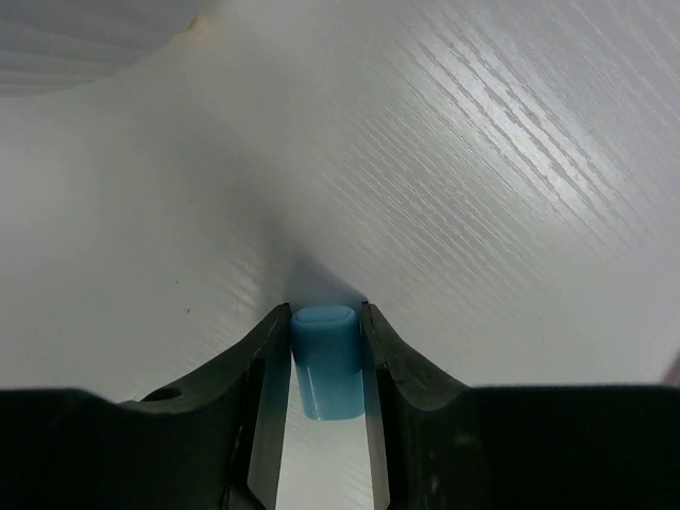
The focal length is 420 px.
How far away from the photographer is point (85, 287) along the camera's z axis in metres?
0.14

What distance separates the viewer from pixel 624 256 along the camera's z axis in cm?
14.5

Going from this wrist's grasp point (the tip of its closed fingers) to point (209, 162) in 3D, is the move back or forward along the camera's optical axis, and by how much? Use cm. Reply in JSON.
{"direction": "back", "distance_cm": 1.9}

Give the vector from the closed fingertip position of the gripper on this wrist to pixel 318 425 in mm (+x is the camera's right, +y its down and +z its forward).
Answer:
(-4, 48, 19)

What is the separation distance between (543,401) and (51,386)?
0.600 ft

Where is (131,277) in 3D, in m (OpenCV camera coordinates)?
(-0.072, 0.007, 0.143)

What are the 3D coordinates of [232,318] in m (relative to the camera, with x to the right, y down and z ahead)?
(-0.039, 0.021, 0.150)

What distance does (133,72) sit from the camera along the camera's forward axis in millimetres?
120

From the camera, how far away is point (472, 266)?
0.14 metres

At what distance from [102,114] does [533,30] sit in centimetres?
12.9

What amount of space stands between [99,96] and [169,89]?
21 millimetres

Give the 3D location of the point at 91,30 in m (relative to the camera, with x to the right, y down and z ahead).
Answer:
(-0.069, -0.063, 0.115)

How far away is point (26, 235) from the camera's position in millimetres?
137

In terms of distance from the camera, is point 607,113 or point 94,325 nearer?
point 607,113

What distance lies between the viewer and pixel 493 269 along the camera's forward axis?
0.15 metres

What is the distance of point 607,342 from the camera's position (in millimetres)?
158

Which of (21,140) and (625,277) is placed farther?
(625,277)

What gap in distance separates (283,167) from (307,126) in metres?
0.01

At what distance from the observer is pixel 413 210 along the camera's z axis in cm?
13.7

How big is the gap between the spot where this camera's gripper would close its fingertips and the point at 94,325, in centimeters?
8.4

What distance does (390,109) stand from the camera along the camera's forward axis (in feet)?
0.41

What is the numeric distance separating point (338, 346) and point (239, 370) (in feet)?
0.17

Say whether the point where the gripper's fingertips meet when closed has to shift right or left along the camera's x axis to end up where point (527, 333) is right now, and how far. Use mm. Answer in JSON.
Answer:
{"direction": "right", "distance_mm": 74}

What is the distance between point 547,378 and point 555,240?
0.06 m
